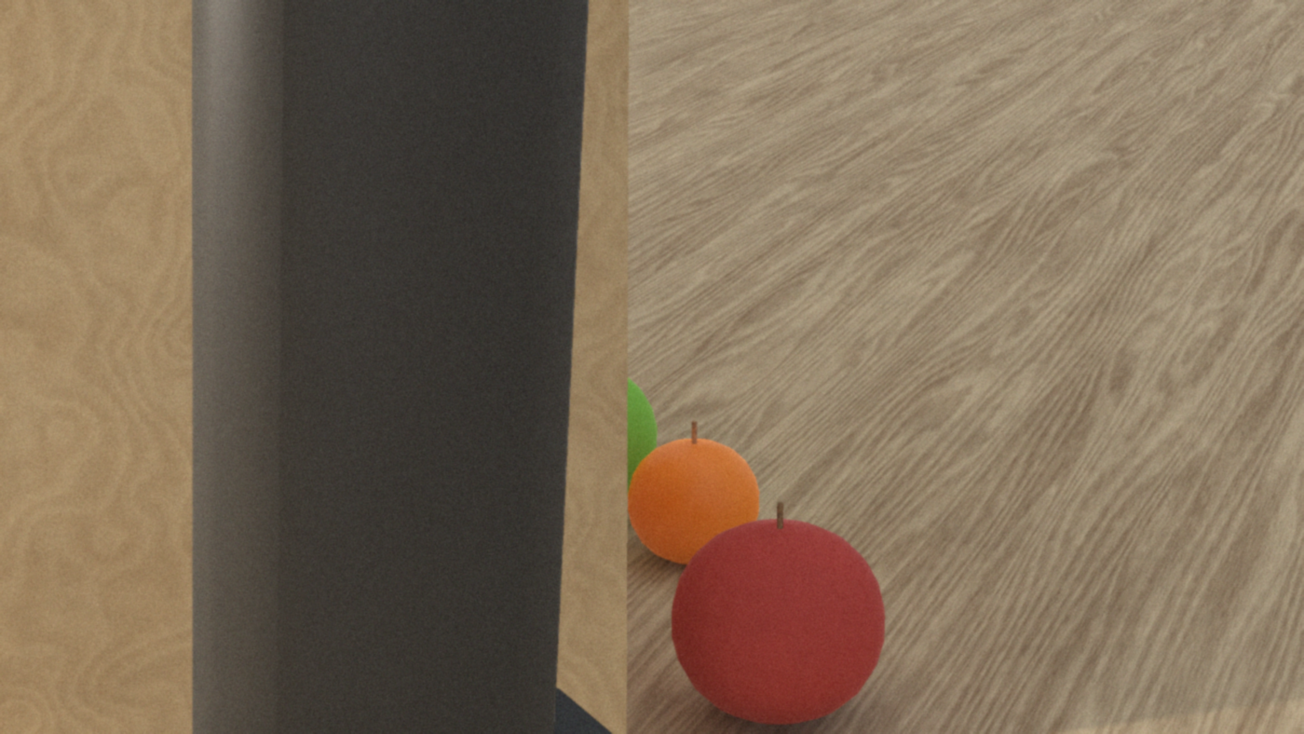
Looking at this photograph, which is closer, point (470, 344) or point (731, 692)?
point (470, 344)

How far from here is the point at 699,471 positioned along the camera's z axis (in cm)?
111.8

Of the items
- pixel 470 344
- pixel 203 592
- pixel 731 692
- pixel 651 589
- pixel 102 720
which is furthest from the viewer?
pixel 651 589

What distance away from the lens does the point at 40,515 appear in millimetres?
833

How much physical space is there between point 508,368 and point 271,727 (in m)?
0.09

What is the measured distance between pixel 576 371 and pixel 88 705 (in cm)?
20.0

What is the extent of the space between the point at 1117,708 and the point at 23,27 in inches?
19.34

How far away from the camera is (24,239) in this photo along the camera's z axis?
808mm

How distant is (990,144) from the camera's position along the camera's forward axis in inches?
83.93

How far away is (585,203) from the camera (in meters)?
0.85

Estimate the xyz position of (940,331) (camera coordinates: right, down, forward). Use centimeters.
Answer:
(17.6, -2.2, 154.2)

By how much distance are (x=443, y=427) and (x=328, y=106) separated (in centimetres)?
6.7

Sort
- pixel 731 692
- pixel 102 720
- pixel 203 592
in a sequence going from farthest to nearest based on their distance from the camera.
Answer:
pixel 731 692, pixel 102 720, pixel 203 592

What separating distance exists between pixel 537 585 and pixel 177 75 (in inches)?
13.50

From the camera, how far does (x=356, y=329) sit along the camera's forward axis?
481 mm

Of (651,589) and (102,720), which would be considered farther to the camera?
(651,589)

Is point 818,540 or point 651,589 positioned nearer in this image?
point 818,540

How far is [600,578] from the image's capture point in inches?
35.03

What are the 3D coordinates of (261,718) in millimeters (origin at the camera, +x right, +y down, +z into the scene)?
(-79, 71, 512)

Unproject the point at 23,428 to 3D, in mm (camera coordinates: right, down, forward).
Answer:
(-205, 20, 824)

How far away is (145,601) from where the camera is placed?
85.0 cm

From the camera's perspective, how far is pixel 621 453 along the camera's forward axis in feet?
2.88

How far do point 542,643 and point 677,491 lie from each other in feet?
1.93
